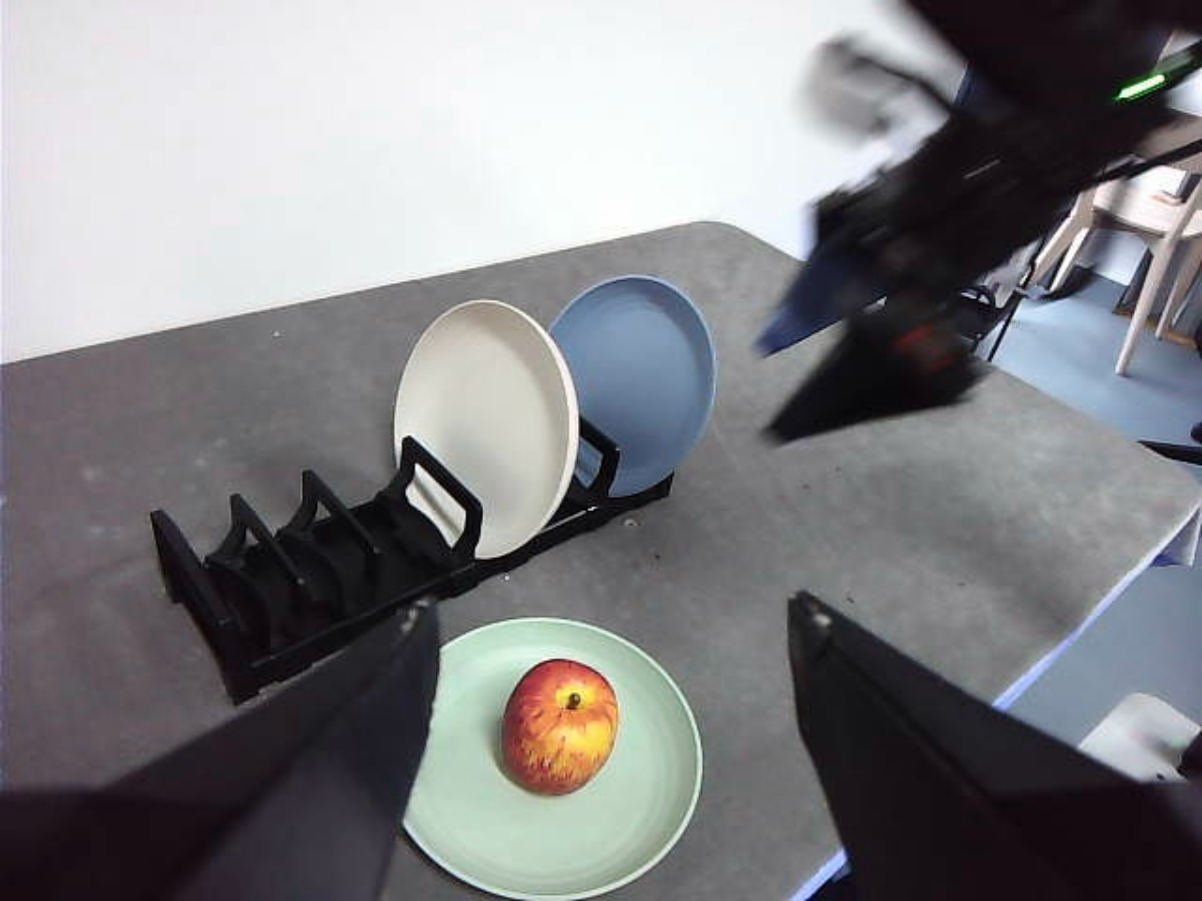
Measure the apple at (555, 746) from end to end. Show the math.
True size ~ 7.7 cm
Endpoints: (546, 792), (572, 662)
Size in the image = sqrt((572 - 546)**2 + (792 - 662)**2) = 133 px
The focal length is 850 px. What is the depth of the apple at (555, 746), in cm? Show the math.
Distance from the camera = focal length * true size / size in the image = 850 * 7.7 / 133 = 49.2 cm
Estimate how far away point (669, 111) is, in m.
1.180
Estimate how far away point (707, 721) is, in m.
0.600
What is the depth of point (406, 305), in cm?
100.6
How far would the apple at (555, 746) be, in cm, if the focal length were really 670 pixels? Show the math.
Distance from the camera = focal length * true size / size in the image = 670 * 7.7 / 133 = 38.8 cm
